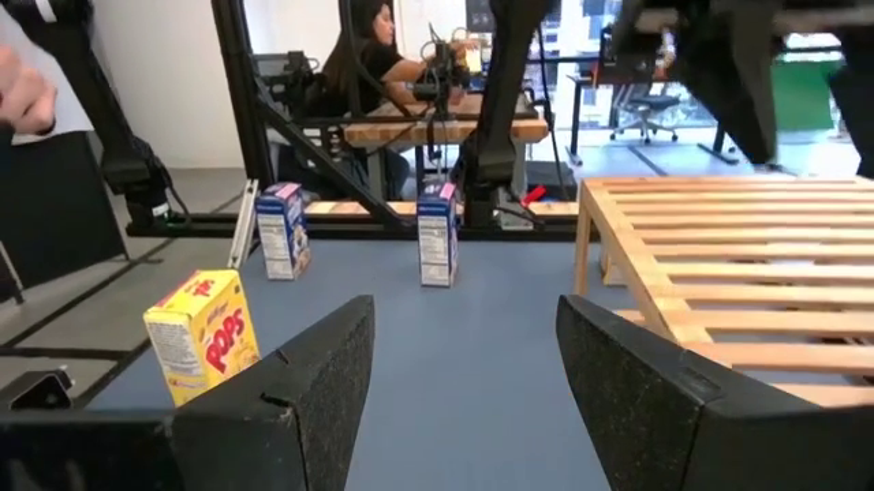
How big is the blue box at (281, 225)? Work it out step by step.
Actual size ≈ 12.7 cm
Edge pixels: (276, 185), (288, 278)
Apparent size = √((288 − 276)² + (278 − 185)²) = 94 px
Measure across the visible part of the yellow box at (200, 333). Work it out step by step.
Actual size ≈ 7.8 cm
Edge pixels: (156, 350), (249, 315)
Apparent size = √((249 − 156)² + (350 − 315)²) = 99 px
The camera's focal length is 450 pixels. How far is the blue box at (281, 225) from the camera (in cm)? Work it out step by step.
Depth = focal length × actual size / apparent size = 450 × 12.7 / 94 = 60.8 cm
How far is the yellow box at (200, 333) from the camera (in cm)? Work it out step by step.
Depth = focal length × actual size / apparent size = 450 × 7.8 / 99 = 35.5 cm
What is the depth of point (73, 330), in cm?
177.6
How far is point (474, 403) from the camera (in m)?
0.39
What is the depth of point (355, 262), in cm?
65.7
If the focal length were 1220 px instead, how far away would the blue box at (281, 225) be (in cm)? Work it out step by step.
Depth = focal length × actual size / apparent size = 1220 × 12.7 / 94 = 164.8 cm
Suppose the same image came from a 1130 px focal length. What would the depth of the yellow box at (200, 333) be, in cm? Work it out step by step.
Depth = focal length × actual size / apparent size = 1130 × 7.8 / 99 = 89.0 cm
